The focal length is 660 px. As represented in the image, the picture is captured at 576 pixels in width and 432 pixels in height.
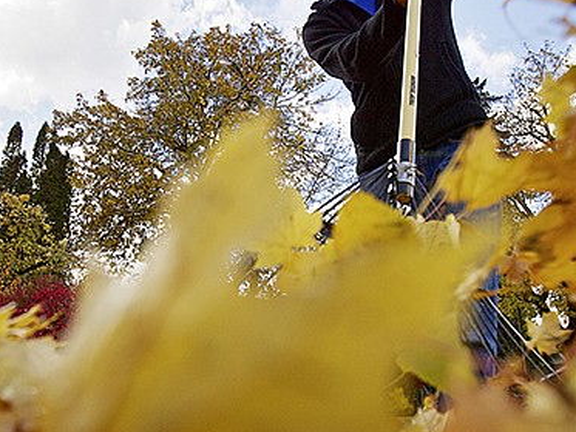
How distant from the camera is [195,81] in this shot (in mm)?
13136

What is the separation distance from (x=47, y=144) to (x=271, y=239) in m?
23.6

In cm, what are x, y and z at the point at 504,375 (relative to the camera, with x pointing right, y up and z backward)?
(9, -7, -29)

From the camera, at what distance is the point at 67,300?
24.3ft

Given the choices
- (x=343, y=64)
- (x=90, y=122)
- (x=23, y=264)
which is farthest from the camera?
(x=90, y=122)

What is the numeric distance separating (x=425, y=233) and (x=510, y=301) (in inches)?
340

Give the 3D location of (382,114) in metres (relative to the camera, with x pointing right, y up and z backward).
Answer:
(0.32, 0.34, -2.25)

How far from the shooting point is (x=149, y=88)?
43.8 ft

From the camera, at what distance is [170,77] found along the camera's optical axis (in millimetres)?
13211

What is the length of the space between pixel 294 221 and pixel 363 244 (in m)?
0.08

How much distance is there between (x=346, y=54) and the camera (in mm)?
2127

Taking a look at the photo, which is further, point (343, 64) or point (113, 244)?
point (113, 244)

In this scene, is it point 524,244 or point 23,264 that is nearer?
point 524,244

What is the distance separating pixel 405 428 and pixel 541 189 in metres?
0.12

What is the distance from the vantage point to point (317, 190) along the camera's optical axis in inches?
507

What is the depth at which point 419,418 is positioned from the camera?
34cm

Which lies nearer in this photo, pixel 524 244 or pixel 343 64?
pixel 524 244

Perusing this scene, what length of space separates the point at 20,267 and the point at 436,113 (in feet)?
34.2

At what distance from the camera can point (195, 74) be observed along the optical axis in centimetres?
1318

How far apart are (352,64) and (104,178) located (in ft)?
37.3

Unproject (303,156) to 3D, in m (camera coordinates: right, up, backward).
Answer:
(0.29, 1.16, -12.90)

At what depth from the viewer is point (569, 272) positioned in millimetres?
309

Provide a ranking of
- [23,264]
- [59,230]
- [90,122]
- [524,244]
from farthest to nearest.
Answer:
[59,230] > [90,122] > [23,264] > [524,244]
